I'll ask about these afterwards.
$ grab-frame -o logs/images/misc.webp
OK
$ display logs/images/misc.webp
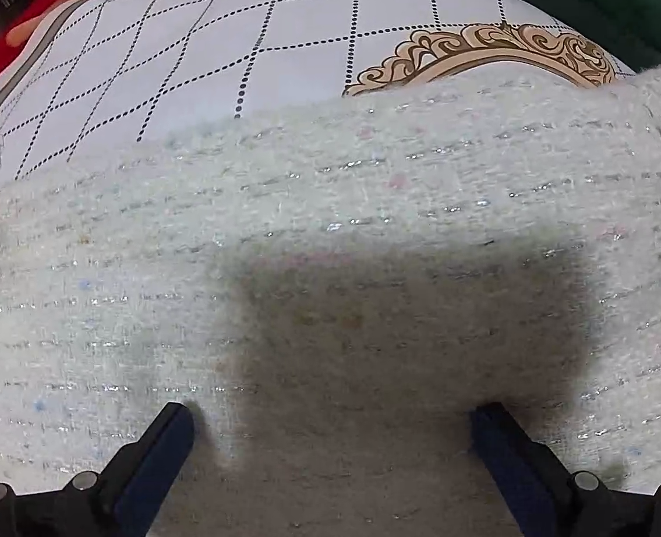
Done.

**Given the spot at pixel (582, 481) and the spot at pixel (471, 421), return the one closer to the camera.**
The spot at pixel (582, 481)

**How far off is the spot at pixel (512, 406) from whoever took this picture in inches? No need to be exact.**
Roughly 4 inches

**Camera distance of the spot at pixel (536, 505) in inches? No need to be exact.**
Roughly 2 inches

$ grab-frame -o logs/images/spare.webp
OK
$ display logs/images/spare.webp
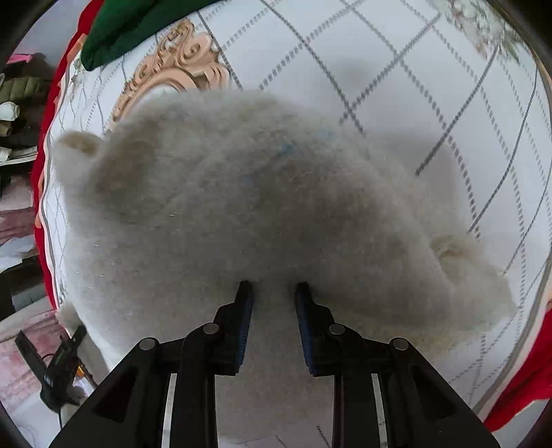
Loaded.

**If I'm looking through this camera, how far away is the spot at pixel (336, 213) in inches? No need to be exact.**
Roughly 4 inches

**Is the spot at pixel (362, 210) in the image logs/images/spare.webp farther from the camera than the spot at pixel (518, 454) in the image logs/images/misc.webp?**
Yes

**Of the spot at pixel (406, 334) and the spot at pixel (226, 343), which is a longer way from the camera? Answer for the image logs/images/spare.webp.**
The spot at pixel (406, 334)

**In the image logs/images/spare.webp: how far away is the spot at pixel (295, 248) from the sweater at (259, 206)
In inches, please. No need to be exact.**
Roughly 1 inch

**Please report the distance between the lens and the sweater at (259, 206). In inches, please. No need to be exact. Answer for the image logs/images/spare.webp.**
Roughly 4 inches

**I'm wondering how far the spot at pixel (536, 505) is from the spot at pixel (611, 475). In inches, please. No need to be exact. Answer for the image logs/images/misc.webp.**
Roughly 3 inches

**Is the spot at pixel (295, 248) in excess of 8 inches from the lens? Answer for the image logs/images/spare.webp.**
No

